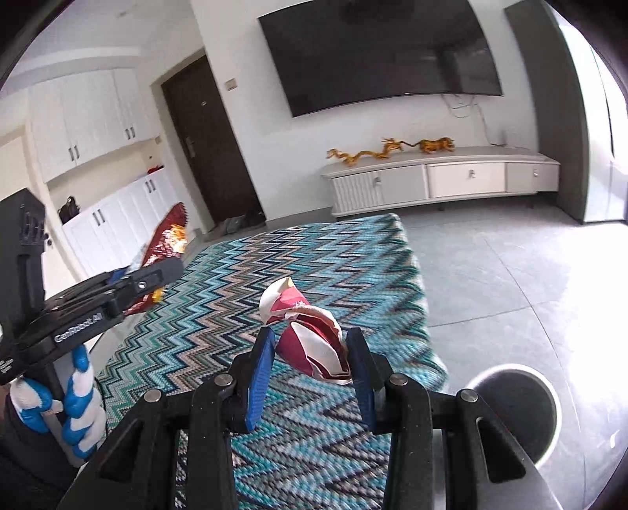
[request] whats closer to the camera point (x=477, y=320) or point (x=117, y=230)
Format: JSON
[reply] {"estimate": "point (x=477, y=320)"}
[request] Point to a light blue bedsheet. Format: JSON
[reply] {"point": null}
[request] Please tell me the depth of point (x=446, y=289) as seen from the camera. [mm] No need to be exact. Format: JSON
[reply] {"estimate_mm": 905}
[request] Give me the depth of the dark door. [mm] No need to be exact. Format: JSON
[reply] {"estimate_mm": 2151}
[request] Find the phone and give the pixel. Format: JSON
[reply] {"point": null}
